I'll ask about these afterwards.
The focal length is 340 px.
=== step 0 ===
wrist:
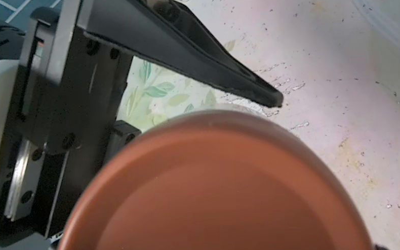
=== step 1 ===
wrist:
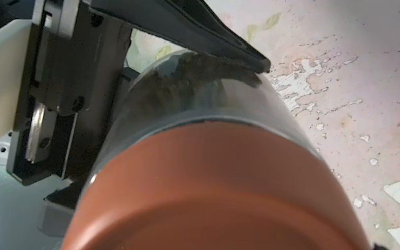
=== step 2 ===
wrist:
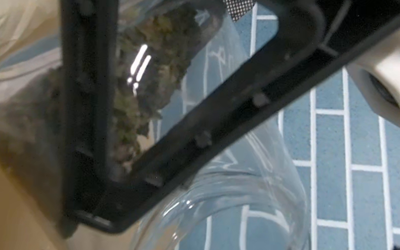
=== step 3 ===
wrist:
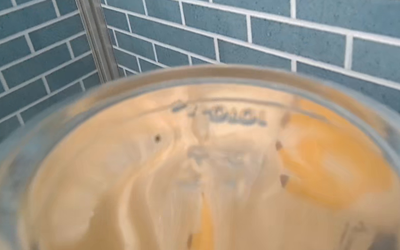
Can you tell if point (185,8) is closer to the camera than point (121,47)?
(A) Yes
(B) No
A
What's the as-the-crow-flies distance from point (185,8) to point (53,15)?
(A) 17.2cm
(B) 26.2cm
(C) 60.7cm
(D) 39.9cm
B
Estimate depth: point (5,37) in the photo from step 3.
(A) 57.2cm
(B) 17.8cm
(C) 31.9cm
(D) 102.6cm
A
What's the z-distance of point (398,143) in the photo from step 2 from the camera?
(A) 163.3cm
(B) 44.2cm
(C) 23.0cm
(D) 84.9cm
B
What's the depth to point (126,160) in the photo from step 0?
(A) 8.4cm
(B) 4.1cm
A
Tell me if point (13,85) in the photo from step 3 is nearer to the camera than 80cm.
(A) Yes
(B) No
A
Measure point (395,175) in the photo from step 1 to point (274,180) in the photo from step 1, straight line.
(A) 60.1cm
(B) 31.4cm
B
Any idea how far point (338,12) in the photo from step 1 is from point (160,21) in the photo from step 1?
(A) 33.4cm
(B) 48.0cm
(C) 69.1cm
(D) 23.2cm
A
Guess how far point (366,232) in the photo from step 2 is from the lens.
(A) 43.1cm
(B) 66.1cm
A
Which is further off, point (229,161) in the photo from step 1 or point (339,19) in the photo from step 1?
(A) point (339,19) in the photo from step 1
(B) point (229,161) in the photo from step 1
A
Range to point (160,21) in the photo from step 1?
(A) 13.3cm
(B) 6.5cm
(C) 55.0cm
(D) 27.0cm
A
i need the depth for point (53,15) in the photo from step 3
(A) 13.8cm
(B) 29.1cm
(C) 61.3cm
C
